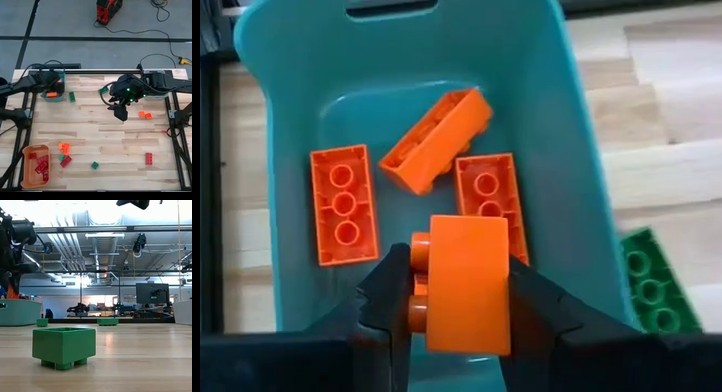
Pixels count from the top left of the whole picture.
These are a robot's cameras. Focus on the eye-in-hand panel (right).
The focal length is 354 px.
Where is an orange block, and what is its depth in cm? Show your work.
Location: (464, 284)
Edges: (459, 216), (459, 353)
Size in pixels = 353 − 216 = 137 px
Physical size ≈ 3.2 cm
Depth = focal length × physical size / size in pixels = 354 × 3.2 / 137 = 8.3 cm
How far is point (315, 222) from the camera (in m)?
0.203
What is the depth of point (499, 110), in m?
0.218
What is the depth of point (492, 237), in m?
0.086
